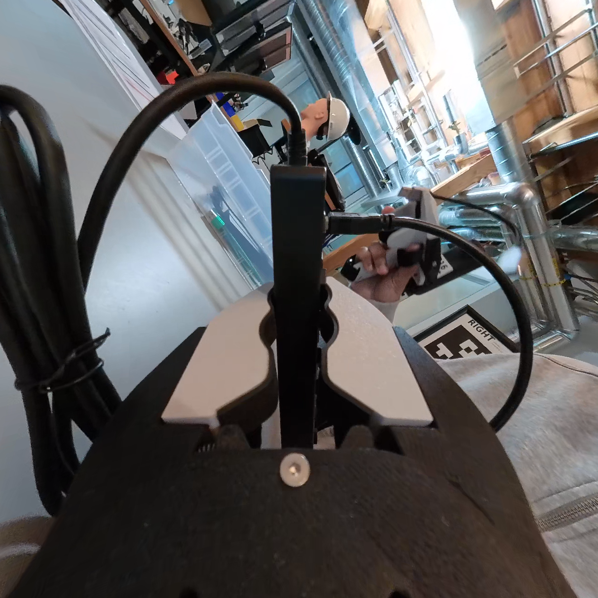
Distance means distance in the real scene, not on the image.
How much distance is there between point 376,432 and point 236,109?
5424 mm

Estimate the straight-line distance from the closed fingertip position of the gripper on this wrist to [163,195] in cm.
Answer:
24.3

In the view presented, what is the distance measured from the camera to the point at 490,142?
228.4cm

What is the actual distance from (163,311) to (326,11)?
615.0 cm

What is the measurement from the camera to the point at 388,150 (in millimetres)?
4838

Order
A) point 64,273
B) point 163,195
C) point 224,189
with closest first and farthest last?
point 64,273, point 163,195, point 224,189

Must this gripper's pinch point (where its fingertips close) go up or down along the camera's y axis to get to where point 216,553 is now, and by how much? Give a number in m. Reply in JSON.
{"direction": "down", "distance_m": 0.049}

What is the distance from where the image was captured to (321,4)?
4086 millimetres

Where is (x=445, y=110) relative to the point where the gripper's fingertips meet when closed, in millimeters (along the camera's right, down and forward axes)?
(1480, -1897, 2386)

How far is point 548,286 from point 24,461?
3.38 m

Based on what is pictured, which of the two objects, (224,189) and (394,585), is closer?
(394,585)

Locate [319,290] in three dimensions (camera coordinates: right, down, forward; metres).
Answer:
(0.009, -0.004, 0.108)

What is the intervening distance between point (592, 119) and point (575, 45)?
738mm

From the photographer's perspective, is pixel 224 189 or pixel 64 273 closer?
pixel 64 273

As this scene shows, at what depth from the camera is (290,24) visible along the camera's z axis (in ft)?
3.43

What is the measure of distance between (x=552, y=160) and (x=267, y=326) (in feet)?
12.44

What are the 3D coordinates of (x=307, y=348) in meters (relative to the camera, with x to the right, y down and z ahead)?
(0.004, 0.023, 0.117)

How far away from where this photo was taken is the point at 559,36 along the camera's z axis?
6.977 ft

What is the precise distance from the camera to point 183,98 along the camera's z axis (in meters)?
0.07

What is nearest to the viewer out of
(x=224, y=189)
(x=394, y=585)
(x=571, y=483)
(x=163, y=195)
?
(x=394, y=585)

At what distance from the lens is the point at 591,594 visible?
163 millimetres

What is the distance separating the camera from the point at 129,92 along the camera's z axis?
0.37 metres

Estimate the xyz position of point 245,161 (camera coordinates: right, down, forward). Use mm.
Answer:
(-73, -190, 346)

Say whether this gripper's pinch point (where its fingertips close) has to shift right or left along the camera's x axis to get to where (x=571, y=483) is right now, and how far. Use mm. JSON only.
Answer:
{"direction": "right", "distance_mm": 224}

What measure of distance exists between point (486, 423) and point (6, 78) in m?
0.32

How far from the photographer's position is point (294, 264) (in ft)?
0.34

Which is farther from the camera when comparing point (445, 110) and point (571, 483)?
point (445, 110)
